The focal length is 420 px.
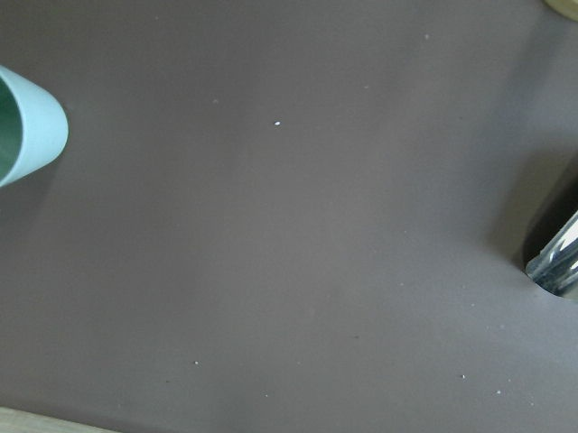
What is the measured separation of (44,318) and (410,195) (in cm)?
29.5

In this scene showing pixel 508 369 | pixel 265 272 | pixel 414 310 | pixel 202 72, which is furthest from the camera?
pixel 508 369

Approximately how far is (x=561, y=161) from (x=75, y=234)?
0.381 meters

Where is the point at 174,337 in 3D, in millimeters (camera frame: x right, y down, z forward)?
(-91, 97, 329)

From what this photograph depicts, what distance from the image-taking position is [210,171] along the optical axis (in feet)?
1.004

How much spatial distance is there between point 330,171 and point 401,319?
0.140 m

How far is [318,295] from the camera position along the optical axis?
0.336m

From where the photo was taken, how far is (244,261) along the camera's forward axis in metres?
0.323

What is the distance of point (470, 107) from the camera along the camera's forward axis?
319 mm

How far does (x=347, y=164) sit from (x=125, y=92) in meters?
0.166

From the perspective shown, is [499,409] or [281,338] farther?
[499,409]

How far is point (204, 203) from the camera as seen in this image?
1.018 feet

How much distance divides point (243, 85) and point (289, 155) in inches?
2.35

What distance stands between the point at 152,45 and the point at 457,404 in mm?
386

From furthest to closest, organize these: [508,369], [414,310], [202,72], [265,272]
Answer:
[508,369] > [414,310] > [265,272] > [202,72]

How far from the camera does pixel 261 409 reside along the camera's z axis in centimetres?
35.2

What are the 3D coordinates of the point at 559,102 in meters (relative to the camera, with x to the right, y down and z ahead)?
(0.211, -0.089, 0.326)

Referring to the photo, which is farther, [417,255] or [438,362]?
[438,362]

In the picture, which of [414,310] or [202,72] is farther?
[414,310]

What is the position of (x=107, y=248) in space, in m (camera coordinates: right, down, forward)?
(-0.135, 0.025, 0.309)

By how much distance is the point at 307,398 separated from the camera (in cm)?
35.4

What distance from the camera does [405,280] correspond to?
1.122ft

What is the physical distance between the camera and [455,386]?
0.369m
